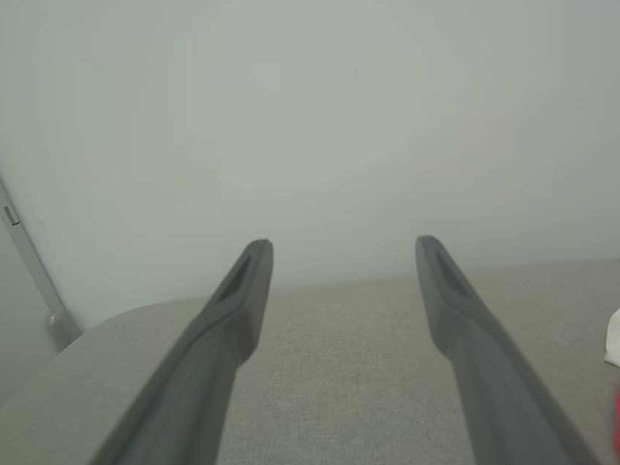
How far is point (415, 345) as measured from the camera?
332mm

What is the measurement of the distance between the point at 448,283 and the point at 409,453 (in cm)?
21.3

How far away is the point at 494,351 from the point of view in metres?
0.063

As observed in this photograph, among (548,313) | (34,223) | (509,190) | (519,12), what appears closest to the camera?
(548,313)

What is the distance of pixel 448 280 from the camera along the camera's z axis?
3.26 inches

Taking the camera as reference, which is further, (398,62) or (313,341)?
(398,62)

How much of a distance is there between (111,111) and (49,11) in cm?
16.6

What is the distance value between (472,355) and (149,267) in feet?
2.439

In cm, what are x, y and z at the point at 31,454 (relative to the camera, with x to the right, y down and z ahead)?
(-22.8, 18.3, 31.8)

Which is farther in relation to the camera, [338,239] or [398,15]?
[338,239]

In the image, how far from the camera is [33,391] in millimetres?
404

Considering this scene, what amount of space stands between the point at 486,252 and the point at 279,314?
0.398 m

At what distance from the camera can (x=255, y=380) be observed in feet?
1.100

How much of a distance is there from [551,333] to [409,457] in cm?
18.1

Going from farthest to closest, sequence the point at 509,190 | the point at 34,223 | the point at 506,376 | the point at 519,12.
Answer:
1. the point at 34,223
2. the point at 509,190
3. the point at 519,12
4. the point at 506,376

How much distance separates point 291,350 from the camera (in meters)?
0.363

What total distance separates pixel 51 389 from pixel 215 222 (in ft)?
1.115

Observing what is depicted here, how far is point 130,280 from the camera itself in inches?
29.51

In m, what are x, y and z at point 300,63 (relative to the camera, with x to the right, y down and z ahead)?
(-0.015, -0.258, 0.545)

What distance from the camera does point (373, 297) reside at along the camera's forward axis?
0.427 m

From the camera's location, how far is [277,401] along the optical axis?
1.010 ft

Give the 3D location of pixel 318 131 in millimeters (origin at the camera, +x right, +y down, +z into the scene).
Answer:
(15, -164, 579)

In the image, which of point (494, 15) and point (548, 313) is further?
point (494, 15)
